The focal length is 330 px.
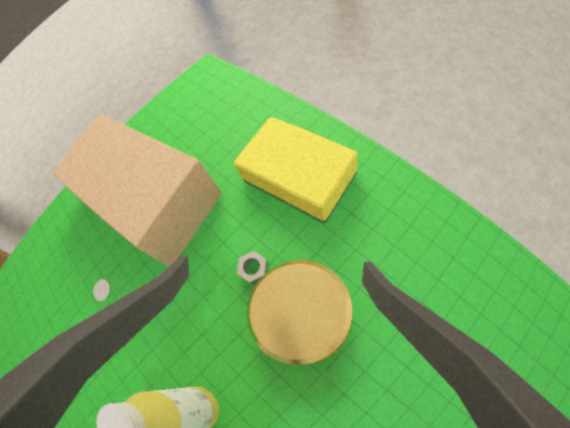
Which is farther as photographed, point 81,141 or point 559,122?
point 559,122

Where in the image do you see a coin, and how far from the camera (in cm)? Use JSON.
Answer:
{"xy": [102, 290], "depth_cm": 32.5}

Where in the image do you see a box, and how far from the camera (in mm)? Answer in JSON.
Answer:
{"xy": [139, 187], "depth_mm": 291}

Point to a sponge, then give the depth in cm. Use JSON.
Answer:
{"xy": [298, 168], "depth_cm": 30.1}

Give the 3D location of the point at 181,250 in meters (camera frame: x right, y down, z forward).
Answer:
(-0.106, 0.037, 0.327)

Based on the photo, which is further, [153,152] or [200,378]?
[153,152]

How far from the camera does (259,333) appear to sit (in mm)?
247

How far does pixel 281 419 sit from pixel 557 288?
0.288 meters

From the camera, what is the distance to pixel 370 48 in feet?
4.398

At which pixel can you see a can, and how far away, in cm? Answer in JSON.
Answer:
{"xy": [299, 312], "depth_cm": 24.8}

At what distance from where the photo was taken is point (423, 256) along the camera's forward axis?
28.1 centimetres

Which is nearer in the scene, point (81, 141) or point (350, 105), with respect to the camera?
point (81, 141)

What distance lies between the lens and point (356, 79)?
1.267m

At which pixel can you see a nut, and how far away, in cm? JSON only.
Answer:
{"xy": [247, 262], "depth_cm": 30.3}

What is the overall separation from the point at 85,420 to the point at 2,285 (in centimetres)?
26.1

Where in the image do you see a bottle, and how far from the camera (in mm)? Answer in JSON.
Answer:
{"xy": [157, 417], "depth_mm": 173}

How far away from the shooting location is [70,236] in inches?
14.55

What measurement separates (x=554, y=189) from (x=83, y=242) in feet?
4.430

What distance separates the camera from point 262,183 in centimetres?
31.6

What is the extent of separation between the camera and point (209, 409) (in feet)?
0.785

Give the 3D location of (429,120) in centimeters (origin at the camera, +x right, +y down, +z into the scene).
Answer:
(54.1, -34.9, 112.1)

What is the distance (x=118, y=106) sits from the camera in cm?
151.0

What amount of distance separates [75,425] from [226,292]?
0.245 metres
